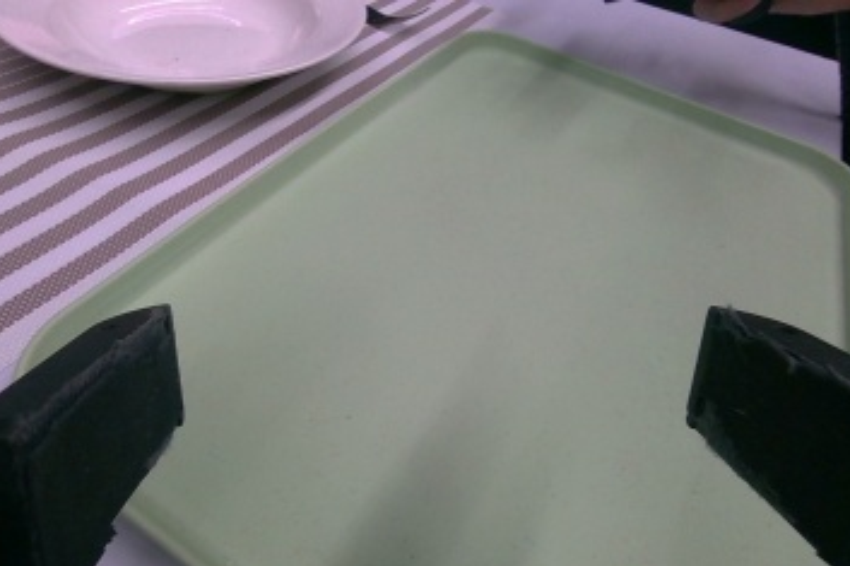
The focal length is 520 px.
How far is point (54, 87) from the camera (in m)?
0.288
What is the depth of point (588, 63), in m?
0.364
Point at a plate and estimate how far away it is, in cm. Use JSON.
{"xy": [176, 44], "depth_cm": 32.4}
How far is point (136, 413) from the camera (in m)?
0.074
